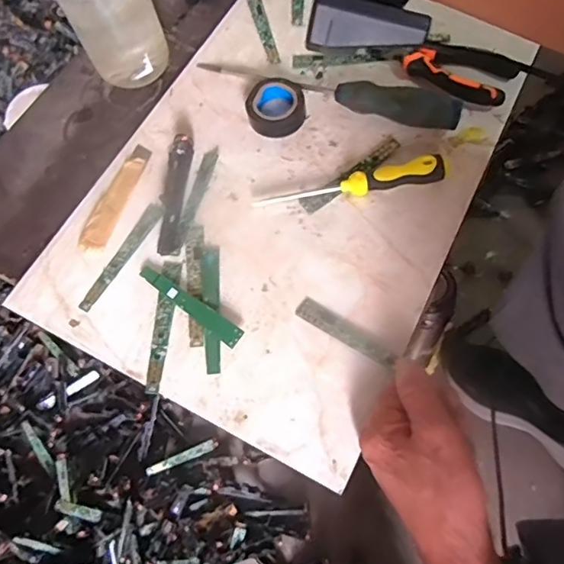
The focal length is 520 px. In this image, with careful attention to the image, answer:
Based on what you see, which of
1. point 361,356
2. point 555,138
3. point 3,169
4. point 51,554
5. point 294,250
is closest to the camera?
point 361,356

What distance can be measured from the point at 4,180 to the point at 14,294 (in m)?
0.123

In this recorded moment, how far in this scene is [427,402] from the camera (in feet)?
1.027

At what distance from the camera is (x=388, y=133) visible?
17.38 inches

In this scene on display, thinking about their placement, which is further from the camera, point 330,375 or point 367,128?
point 367,128

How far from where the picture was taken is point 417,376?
33.2 centimetres

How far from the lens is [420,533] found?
0.290 metres

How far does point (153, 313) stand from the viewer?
1.301 feet

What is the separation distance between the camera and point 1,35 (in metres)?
1.063

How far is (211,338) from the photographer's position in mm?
382

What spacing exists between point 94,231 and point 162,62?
0.638ft

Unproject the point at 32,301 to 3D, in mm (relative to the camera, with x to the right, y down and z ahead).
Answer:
(-195, 14, 411)

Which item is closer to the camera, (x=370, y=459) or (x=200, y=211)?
(x=370, y=459)

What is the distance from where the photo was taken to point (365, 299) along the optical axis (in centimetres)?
38.3

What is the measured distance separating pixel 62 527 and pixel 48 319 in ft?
1.520

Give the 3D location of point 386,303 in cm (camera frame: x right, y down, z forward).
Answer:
(7.7, 1.5, 38.1)

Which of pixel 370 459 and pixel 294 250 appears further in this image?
pixel 294 250

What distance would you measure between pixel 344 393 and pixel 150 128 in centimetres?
28.9

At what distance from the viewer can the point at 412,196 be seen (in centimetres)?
41.4

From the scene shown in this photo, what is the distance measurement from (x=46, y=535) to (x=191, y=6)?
2.276ft

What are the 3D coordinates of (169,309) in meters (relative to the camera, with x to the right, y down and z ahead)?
(-0.085, 0.020, 0.395)

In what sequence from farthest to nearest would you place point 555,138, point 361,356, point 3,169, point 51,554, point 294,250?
point 555,138 → point 51,554 → point 3,169 → point 294,250 → point 361,356

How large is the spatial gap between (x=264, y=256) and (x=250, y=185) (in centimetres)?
6.8
